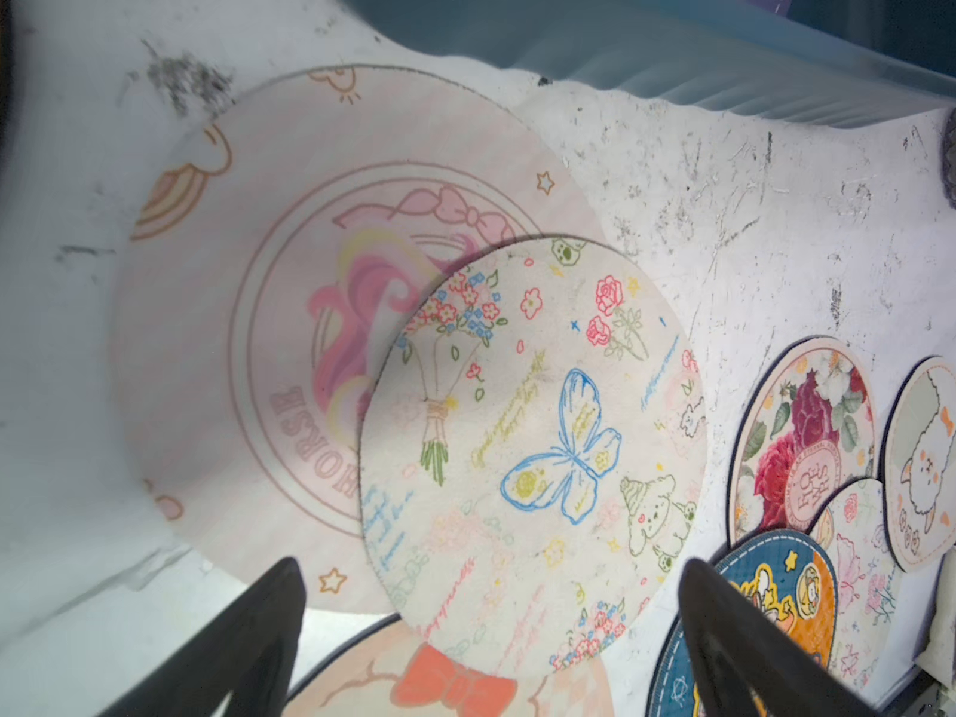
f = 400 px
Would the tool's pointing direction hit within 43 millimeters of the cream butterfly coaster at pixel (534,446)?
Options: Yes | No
Yes
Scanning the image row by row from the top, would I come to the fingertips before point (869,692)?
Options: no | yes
yes
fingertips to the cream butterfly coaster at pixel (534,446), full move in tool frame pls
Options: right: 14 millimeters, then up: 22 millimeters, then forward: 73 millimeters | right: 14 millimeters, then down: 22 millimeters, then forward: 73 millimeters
right: 14 millimeters, then down: 22 millimeters, then forward: 73 millimeters
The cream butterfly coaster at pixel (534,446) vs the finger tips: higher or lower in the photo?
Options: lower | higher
higher
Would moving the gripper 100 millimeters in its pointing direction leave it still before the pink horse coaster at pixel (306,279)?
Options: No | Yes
No
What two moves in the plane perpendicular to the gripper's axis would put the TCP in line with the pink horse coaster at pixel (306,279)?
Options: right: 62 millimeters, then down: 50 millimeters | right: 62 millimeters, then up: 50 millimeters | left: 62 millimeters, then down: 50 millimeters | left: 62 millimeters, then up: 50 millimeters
left: 62 millimeters, then up: 50 millimeters
